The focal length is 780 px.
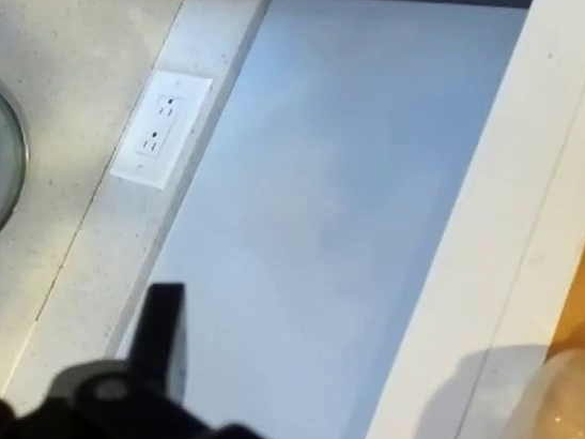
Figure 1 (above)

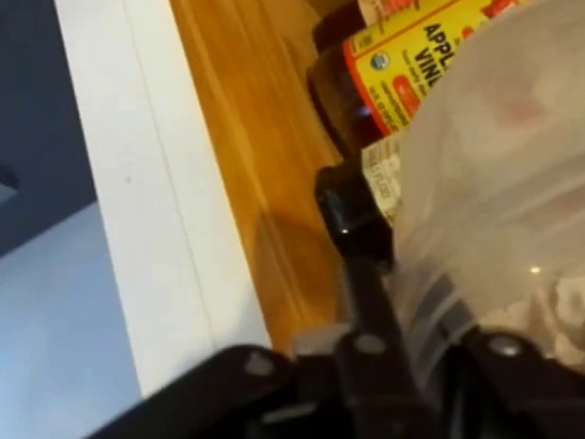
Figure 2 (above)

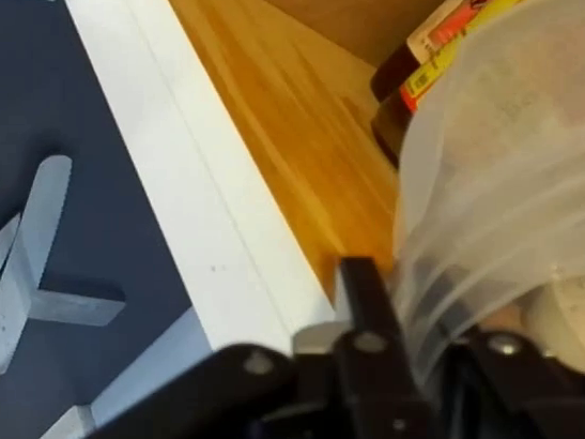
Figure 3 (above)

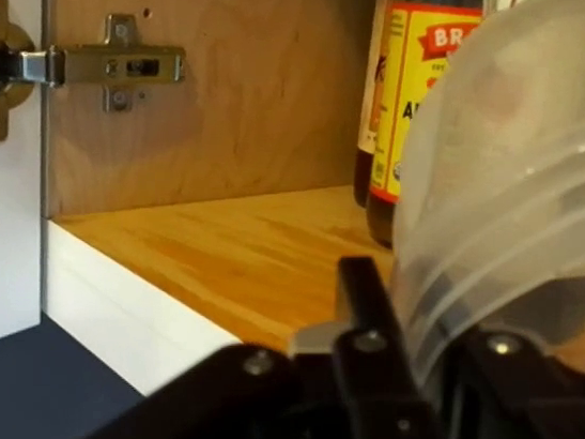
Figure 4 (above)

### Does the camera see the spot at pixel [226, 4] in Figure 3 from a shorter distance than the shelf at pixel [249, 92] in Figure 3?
No.

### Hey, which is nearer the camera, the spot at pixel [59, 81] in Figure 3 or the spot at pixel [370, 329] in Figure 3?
The spot at pixel [370, 329] in Figure 3.

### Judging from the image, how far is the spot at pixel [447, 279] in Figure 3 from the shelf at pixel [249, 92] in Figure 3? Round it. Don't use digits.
Nineteen centimetres.

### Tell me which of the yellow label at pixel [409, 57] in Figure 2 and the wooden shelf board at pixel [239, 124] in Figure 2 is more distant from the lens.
The yellow label.

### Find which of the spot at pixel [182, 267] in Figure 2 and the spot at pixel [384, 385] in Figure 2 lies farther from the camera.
The spot at pixel [182, 267] in Figure 2.

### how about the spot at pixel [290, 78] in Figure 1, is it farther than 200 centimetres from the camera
No.

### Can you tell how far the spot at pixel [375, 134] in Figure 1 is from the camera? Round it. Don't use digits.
Seventy-two centimetres.

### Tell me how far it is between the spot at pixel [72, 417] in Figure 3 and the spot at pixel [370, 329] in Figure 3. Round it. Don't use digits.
Seventy-one centimetres.

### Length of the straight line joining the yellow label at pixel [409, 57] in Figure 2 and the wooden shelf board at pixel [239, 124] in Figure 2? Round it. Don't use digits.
Twelve centimetres.

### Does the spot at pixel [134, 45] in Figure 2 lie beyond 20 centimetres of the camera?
Yes.

